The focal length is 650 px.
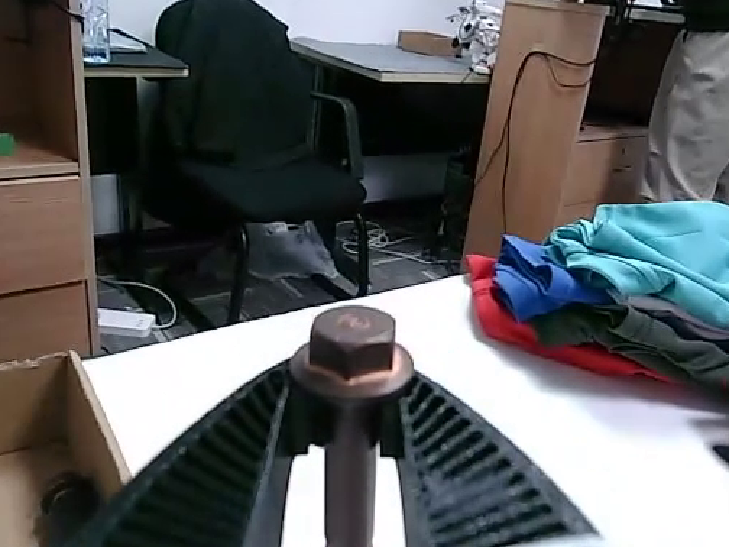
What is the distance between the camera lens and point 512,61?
2.037m

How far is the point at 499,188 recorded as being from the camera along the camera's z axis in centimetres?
222.1

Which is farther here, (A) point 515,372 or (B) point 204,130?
(B) point 204,130

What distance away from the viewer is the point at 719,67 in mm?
1372

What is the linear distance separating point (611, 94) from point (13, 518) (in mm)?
2373

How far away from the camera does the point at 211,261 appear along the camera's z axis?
7.728 ft

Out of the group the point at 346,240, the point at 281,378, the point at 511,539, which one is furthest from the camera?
the point at 346,240

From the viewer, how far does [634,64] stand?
7.268 feet

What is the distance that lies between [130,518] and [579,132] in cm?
204.5

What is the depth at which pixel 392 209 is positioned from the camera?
3.058 metres

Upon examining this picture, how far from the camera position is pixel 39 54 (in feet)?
3.806

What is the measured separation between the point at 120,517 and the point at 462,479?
0.155ft

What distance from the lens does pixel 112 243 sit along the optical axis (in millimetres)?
2271

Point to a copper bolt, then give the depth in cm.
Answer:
(350, 349), 11.7 cm

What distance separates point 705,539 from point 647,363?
0.133 metres

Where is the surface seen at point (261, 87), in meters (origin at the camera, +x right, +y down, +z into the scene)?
(-0.325, -0.585, 2.053)

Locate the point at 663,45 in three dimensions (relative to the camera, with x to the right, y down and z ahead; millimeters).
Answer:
(988, -754, 2131)

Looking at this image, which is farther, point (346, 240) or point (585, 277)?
point (346, 240)
